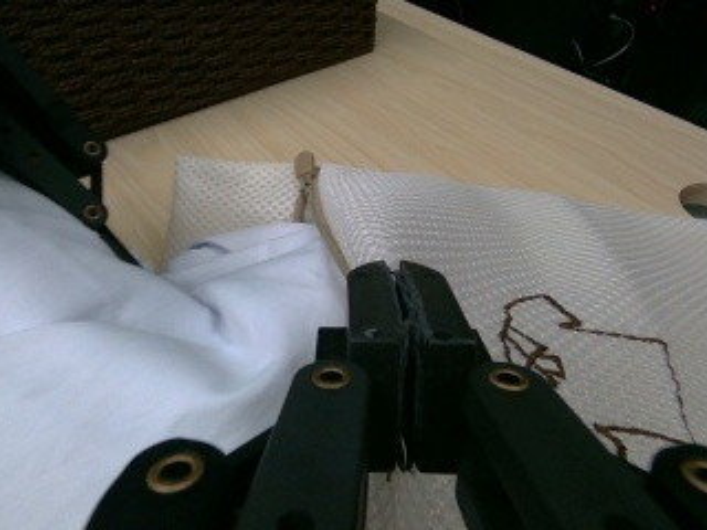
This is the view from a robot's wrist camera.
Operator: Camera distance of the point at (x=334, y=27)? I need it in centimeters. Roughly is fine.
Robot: about 42 centimeters
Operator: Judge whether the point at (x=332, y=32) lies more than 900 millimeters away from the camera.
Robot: no
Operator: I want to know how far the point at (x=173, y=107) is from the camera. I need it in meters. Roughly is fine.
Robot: about 0.38 meters
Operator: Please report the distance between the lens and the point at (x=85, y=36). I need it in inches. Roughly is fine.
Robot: about 12 inches
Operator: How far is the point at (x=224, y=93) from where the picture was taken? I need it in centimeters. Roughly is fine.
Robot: about 40 centimeters
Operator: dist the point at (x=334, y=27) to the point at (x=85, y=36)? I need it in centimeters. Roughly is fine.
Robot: about 20 centimeters
